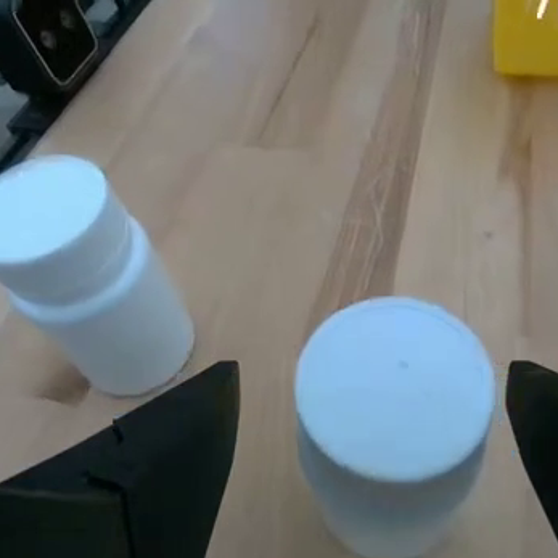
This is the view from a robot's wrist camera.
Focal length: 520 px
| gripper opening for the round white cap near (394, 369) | 3.5 cm |
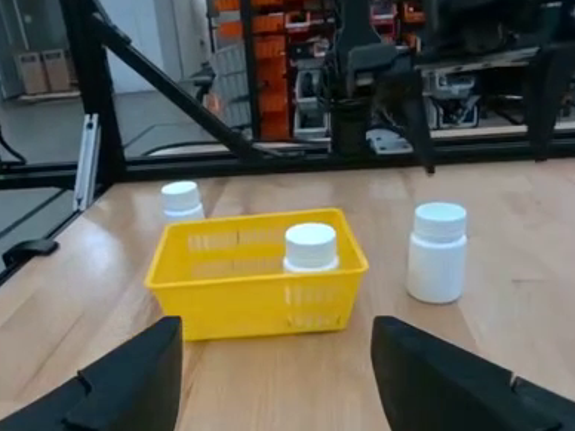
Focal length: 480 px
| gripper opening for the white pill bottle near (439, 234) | 4.0 cm |
